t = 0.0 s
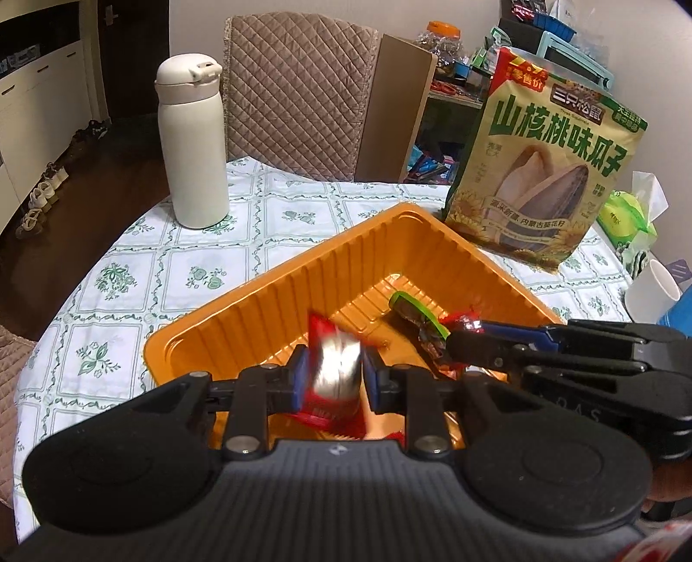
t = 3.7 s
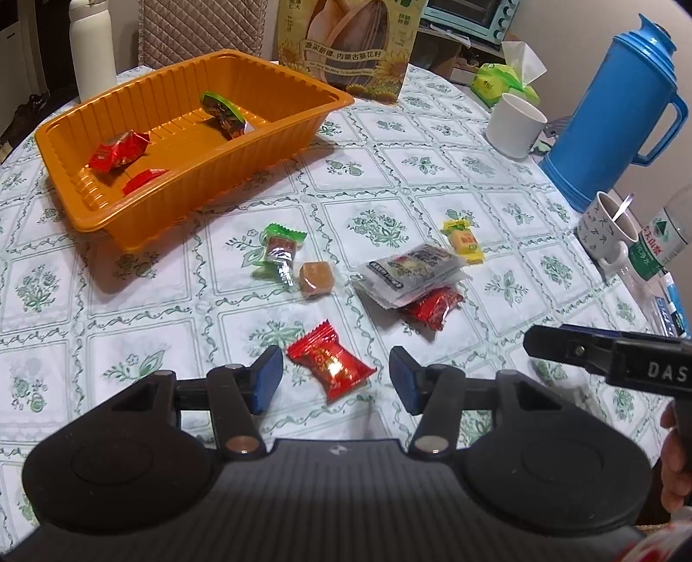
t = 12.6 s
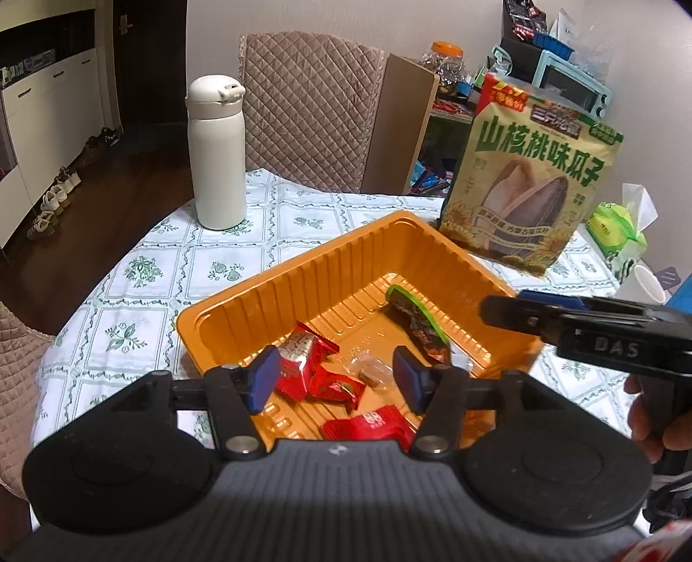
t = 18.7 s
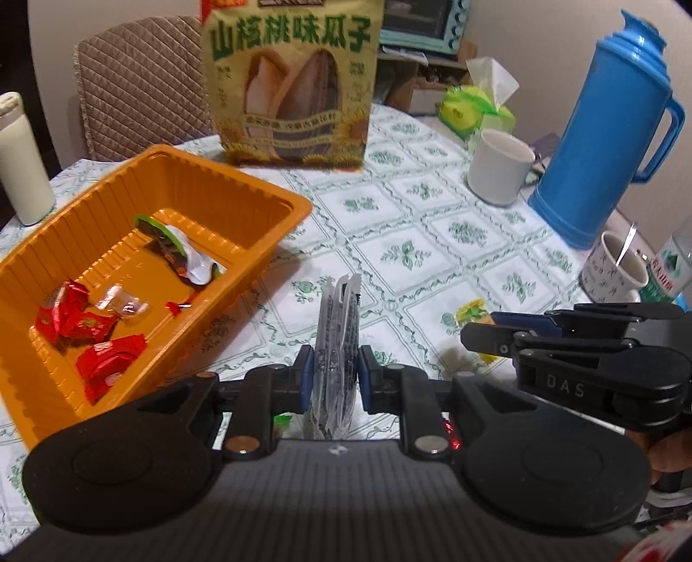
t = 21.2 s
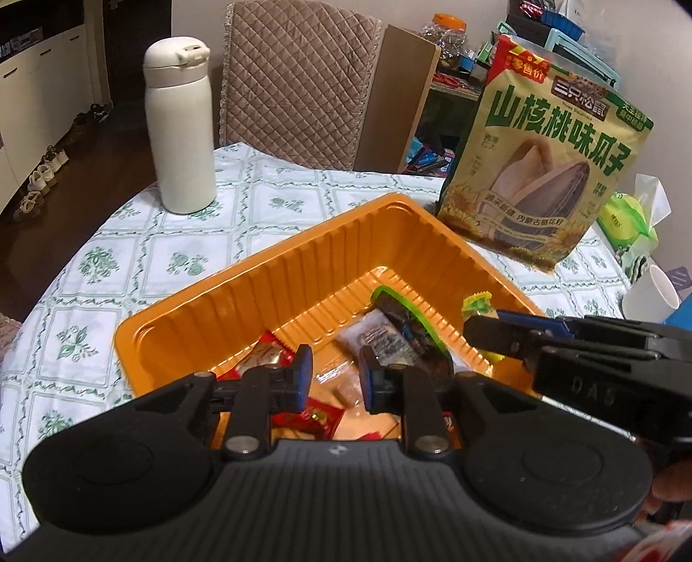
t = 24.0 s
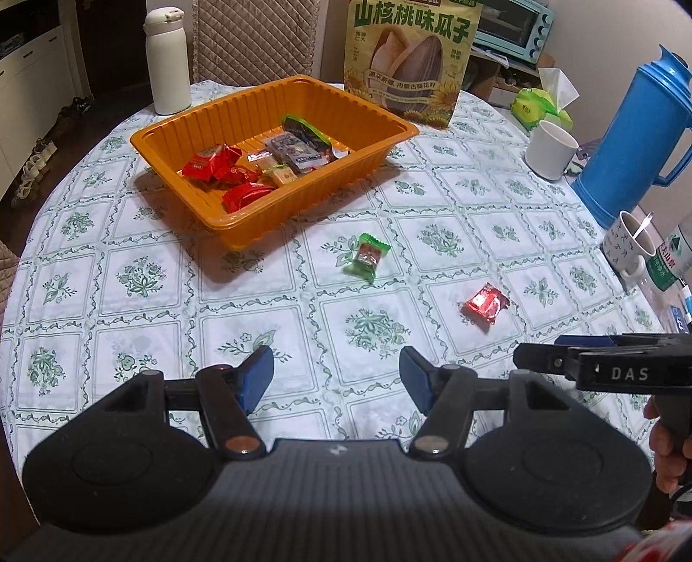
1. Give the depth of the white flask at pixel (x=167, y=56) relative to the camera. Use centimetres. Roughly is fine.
36cm
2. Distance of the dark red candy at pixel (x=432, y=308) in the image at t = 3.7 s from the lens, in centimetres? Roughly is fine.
23cm
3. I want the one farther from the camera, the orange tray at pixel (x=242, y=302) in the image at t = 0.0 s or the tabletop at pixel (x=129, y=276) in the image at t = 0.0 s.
The tabletop
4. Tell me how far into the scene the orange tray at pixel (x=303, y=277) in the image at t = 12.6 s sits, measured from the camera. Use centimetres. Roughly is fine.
29cm
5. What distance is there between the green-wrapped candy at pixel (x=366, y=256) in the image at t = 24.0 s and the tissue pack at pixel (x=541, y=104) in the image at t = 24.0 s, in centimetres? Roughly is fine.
63cm
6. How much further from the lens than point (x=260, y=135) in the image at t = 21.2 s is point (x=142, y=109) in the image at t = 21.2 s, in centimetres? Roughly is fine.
113cm
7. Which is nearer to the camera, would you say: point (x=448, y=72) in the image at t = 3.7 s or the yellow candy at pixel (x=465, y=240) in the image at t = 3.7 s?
The yellow candy at pixel (x=465, y=240) in the image at t = 3.7 s
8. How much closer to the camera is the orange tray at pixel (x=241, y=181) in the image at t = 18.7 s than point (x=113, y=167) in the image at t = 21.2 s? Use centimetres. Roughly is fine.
127cm
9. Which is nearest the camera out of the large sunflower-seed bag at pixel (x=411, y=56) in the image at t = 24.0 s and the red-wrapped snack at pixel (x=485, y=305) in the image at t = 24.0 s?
The red-wrapped snack
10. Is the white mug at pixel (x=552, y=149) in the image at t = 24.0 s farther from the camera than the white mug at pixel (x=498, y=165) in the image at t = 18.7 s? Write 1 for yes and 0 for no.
1
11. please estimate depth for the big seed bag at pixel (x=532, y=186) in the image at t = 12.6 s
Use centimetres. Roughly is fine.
33cm
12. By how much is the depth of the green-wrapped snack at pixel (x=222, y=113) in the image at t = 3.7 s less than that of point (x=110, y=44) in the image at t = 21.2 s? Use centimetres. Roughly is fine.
134cm
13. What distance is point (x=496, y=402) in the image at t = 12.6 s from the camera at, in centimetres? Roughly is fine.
8cm
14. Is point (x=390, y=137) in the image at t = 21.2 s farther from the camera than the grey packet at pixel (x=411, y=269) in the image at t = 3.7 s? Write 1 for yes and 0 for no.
1
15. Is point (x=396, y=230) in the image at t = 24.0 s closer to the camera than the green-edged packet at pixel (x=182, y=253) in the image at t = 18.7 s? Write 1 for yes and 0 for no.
0
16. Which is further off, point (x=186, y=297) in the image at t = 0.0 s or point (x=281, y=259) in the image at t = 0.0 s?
Point (x=281, y=259) in the image at t = 0.0 s
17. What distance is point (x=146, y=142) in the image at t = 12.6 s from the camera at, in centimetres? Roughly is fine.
213cm
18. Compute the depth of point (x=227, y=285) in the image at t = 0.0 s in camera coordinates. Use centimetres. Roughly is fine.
29cm
